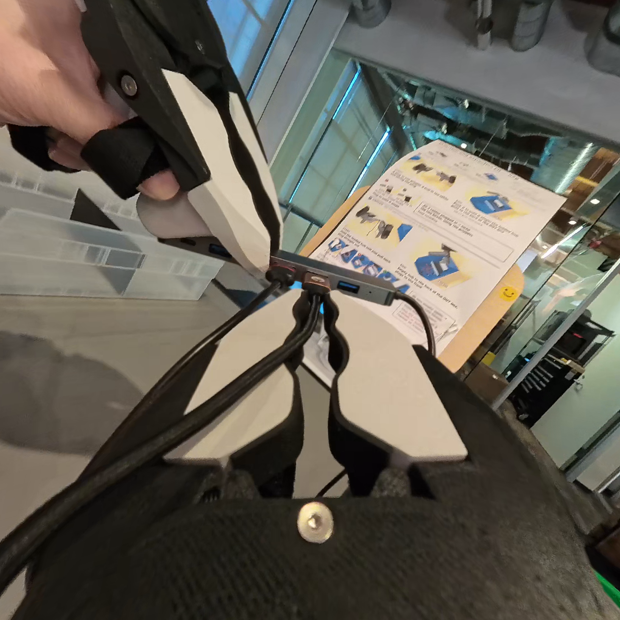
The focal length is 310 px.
> Work out which of point [344, 485] and point [383, 64] is closer to the camera.
(A) point [344, 485] (B) point [383, 64]
A
> Is distance camera to point [400, 19] smaller than 70 inches?
(A) No (B) Yes
A
> What's the distance to point [591, 555] from the camera position?
(A) 16 inches (B) 153 inches (C) 72 inches (D) 34 inches
C
> Let me know the depth of point [417, 373]. Roughly is fine.
3 inches
> Check whether point [215, 466] lies at a greater depth than point [38, 455].
(A) Yes (B) No
B
